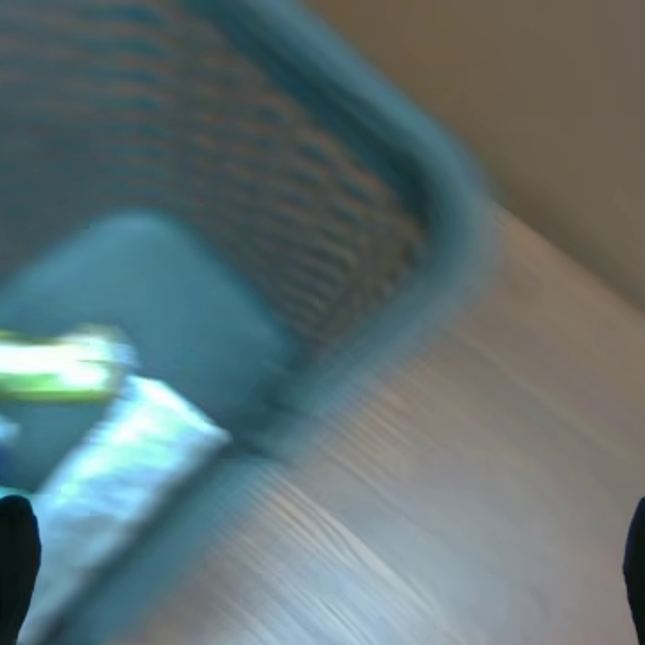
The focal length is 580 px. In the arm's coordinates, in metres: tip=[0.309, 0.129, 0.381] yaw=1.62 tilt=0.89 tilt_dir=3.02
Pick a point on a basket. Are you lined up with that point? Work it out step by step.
Basket: pixel (146, 167)
Where the gripper would land if lowered vertically: (211, 570)
Error right in the picture ≈ -0.081 m
Error up in the picture ≈ 0.298 m
Picture right, in the arm's axes = (cos(yaw), sin(yaw)) = (cos(1.62), sin(1.62)) = (-0.049, 0.999)
Picture up, in the arm's axes = (-sin(yaw), cos(yaw)) = (-0.999, -0.049)
Move = error right × picture right + error up × picture up = -0.081 × (-0.049, 0.999) + 0.298 × (-0.999, -0.049) = (-0.294, -0.096) m
New position = tip + move = (0.309, 0.129) + (-0.294, -0.096) = (0.015, 0.033) m
Length of the move = √((-0.294)² + (-0.096)²) = 0.309 m
Lined up (within 0.02 m)? 0.309 ≥ 0.02, so no
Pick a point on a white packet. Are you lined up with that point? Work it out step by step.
White packet: pixel (153, 439)
Where the gripper would land if lowered vertically: (211, 570)
Error right in the picture ≈ -0.051 m
Error up in the picture ≈ 0.086 m
Picture right, in the arm's axes = (cos(yaw), sin(yaw)) = (cos(1.62), sin(1.62)) = (-0.049, 0.999)
Picture up, in the arm's axes = (-sin(yaw), cos(yaw)) = (-0.999, -0.049)
Move = error right × picture right + error up × picture up = -0.051 × (-0.049, 0.999) + 0.086 × (-0.999, -0.049) = (-0.083, -0.055) m
New position = tip + move = (0.309, 0.129) + (-0.083, -0.055) = (0.226, 0.074) m
Length of the move = √((-0.083)² + (-0.055)²) = 0.100 m
Lined up (within 0.02 m)? 0.100 ≥ 0.02, so no
